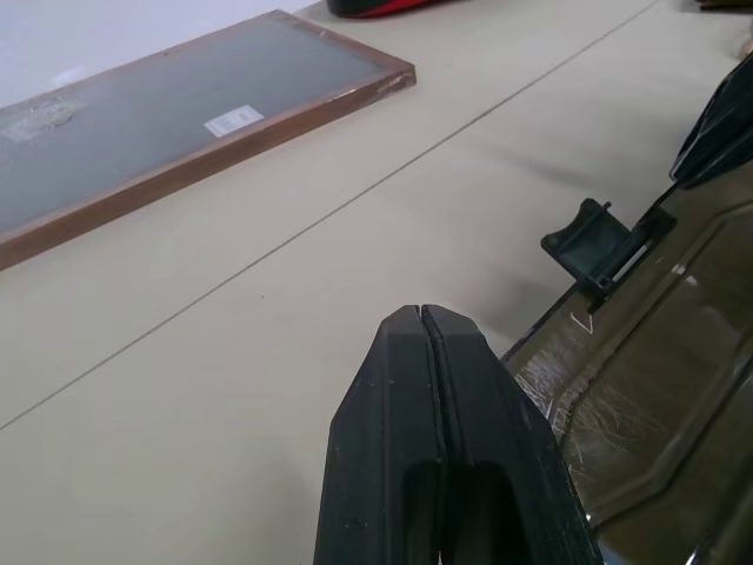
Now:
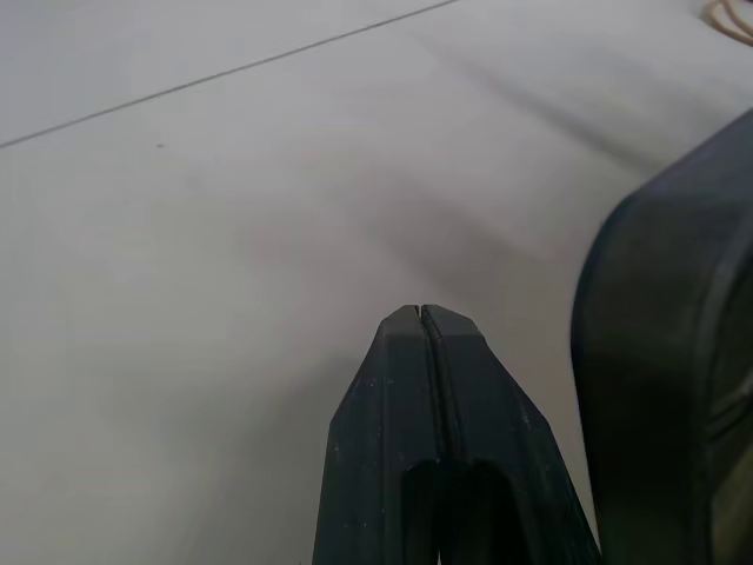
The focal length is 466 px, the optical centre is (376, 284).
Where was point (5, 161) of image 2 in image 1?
[187, 317]
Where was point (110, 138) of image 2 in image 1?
[241, 290]
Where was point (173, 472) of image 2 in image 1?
[277, 504]
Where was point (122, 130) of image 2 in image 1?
[249, 283]
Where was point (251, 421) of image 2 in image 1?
[322, 473]
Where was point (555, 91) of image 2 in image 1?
[572, 181]
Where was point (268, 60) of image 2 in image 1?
[341, 208]
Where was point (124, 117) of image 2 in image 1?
[249, 273]
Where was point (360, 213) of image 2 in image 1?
hidden
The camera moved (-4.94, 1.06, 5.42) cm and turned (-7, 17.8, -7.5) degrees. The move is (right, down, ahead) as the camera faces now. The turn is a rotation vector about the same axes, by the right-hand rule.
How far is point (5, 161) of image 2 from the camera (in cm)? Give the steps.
Same point in image 1: (187, 317)
Lens distortion: small
Corrected for the turn = (187, 317) rotated by (7, -17.8, 7.5) degrees = (-13, 219)
Disparity in y = 219 - 161 = 58 px
Pixels from centre = 219 - 284 = -65 px
Depth = (focal length * move down - pixels from centre * move ahead) / disparity = (466 * 1.06 - (-65) * 5.42) / 58 = (493.96 - (-352.3)) / 58 = 846.26 / 58 = 14.6 cm
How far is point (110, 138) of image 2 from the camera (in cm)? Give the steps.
Same point in image 1: (241, 290)
Lens distortion: small
Corrected for the turn = (241, 290) rotated by (7, -17.8, 7.5) degrees = (65, 198)
Disparity in y = 198 - 138 = 60 px
Pixels from centre = 198 - 284 = -86 px
Depth = (focal length * move down - pixels from centre * move ahead) / disparity = (466 * 1.06 - (-86) * 5.42) / 60 = (493.96 - (-466.12)) / 60 = 960.08 / 60 = 16.0 cm
